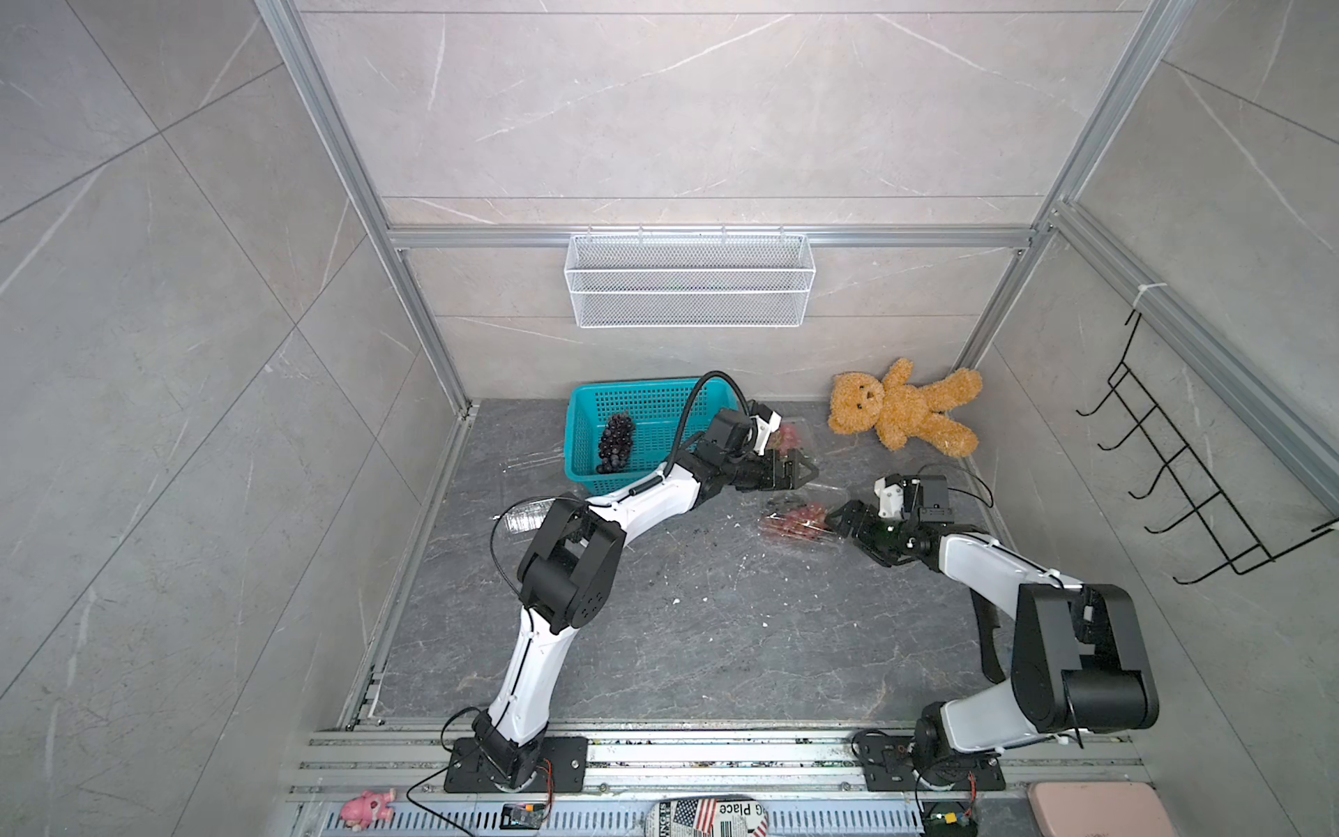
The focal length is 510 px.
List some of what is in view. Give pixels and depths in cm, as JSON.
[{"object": "brown teddy bear", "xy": [893, 404], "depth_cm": 112.7}, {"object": "white wire mesh shelf", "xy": [611, 287], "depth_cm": 90.0}]
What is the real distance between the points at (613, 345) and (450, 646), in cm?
67.2
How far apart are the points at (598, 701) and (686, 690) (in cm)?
14.2
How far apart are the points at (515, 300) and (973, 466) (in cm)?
108.8
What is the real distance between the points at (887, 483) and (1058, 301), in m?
0.461
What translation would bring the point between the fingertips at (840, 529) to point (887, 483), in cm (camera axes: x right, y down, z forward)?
6.8, -8.9, -5.0
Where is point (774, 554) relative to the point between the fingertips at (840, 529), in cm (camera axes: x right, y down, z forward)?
-11.5, 5.5, 3.7
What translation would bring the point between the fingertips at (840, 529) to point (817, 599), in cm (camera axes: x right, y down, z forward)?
-4.7, 12.3, -1.9
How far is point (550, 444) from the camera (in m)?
1.154
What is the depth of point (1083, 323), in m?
0.862
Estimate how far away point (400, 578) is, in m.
1.002
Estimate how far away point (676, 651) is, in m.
0.863
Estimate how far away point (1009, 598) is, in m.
0.537
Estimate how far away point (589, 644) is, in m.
0.868
